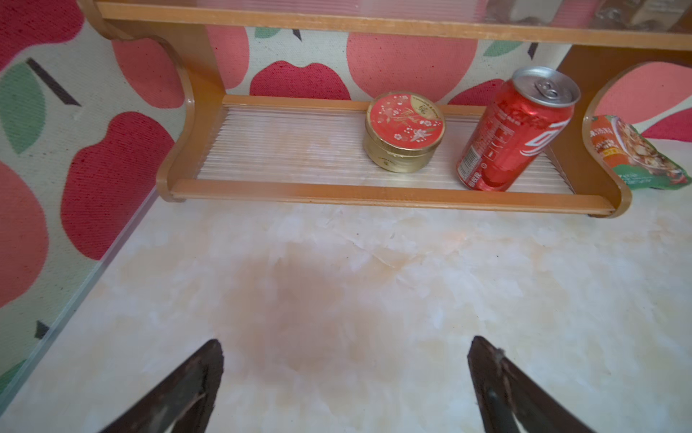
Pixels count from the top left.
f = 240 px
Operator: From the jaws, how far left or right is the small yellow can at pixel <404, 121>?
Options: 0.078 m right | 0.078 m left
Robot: 0.078 m right
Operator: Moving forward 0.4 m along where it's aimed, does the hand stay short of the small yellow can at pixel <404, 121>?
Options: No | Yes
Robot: No
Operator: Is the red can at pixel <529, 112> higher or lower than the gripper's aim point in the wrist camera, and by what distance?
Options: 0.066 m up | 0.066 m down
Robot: 0.066 m up
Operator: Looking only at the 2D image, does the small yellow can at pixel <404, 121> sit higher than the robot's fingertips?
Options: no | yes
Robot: yes
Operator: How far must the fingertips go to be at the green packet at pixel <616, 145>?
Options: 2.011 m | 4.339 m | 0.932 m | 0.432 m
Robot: 0.432 m
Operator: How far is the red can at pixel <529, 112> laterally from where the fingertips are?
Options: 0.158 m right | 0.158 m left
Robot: 0.158 m right
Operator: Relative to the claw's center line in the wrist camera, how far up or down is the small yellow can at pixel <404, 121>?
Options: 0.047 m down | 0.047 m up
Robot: 0.047 m up
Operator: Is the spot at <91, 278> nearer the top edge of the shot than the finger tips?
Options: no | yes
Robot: yes
